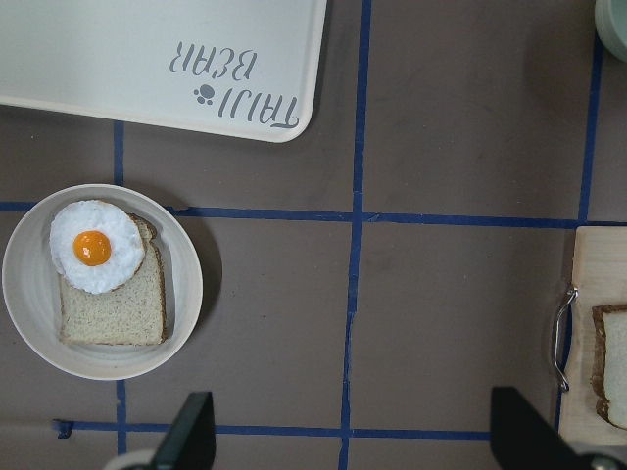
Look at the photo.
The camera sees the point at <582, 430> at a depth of forty-nine centimetres.
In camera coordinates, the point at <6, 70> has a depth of forty-five centimetres.
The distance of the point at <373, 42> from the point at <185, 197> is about twenty-four centimetres.
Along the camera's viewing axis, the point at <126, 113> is forty-five centimetres out.
